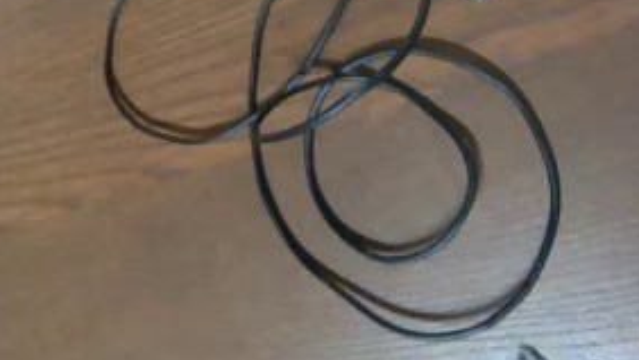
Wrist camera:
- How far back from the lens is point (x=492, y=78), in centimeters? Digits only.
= 39.9
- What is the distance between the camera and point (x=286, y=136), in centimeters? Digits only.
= 45.0
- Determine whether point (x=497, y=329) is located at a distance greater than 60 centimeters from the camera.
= No
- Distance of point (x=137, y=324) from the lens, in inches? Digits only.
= 19.9
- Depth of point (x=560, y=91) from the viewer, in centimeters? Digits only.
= 38.9
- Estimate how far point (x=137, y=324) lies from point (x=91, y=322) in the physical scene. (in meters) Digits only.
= 0.043
